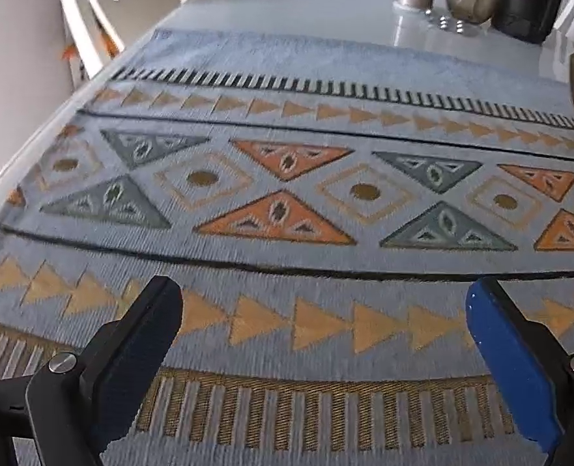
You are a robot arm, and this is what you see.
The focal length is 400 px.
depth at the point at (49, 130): 26.1 cm
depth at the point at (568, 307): 17.9 cm
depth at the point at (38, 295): 16.9 cm
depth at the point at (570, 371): 6.7 cm
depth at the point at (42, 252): 18.7 cm
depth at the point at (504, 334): 8.7 cm
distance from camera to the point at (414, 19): 52.5 cm
